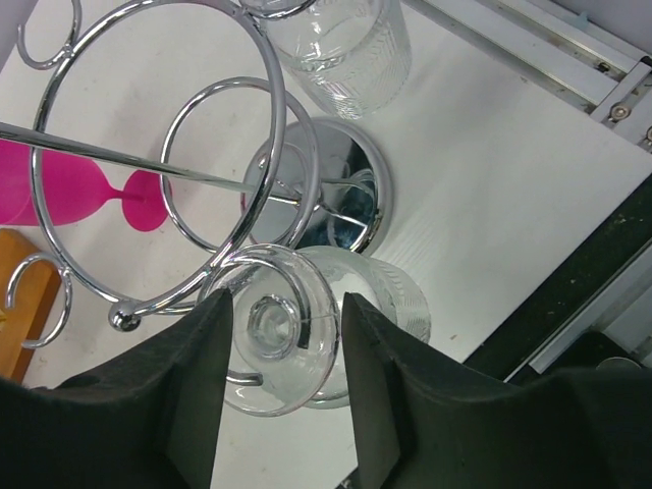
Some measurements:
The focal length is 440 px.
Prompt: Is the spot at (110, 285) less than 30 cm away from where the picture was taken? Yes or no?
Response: no

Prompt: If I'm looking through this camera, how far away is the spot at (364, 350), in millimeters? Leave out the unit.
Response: 106

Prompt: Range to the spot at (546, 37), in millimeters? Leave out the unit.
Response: 373

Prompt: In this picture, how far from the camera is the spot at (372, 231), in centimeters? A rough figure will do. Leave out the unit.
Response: 38

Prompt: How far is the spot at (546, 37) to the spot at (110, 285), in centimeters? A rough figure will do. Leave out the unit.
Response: 51

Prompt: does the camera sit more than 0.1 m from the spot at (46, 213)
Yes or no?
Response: yes

